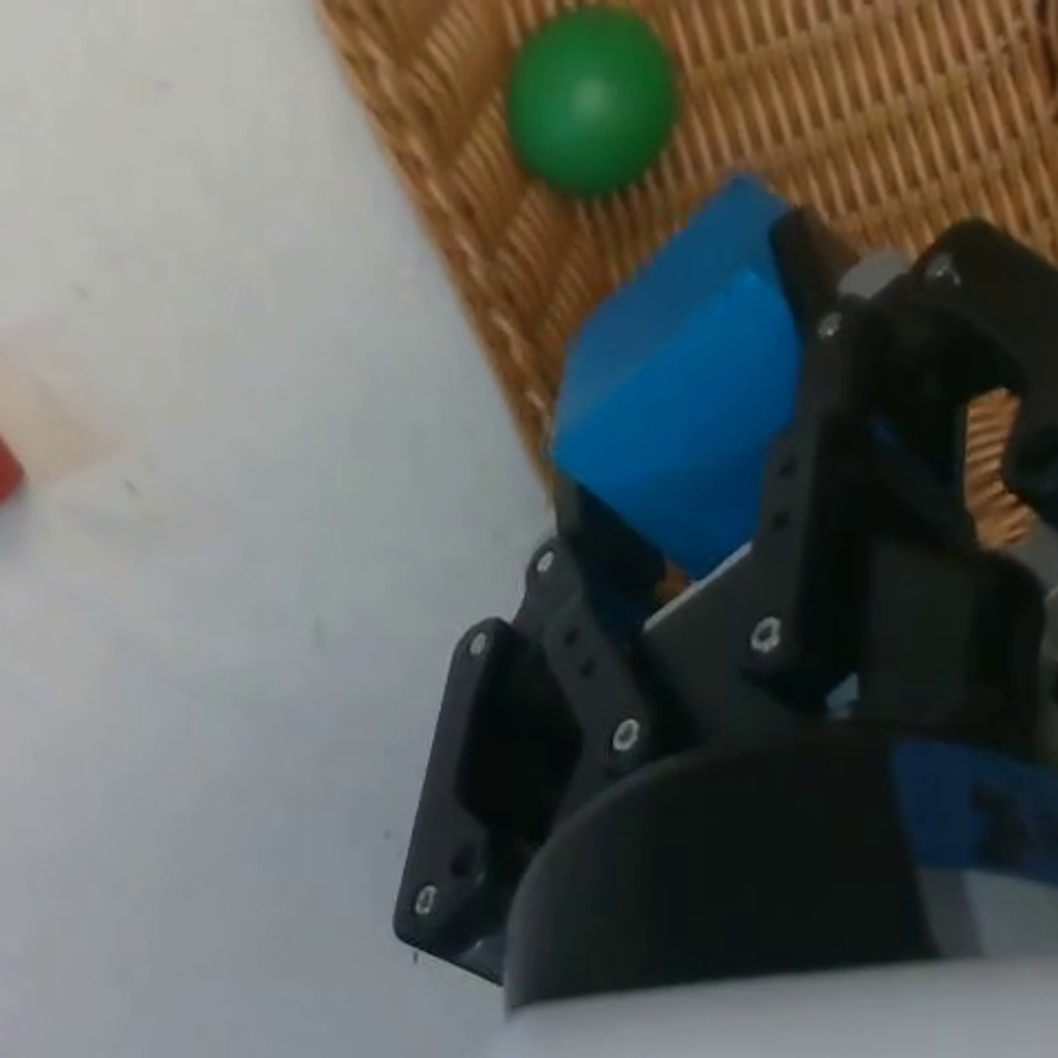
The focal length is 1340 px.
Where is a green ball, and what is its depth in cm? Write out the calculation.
Pixel: (594, 104)
Edge pixels: (510, 101), (675, 101)
Size in the image = 675 − 510 = 165 px
Physical size ≈ 4.0 cm
Distance = focal length × physical size ÷ size in the image = 1340 × 4.0 ÷ 165 = 32.5 cm
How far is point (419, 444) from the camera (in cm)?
43.9
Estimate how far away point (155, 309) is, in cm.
41.9
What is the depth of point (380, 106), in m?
0.31
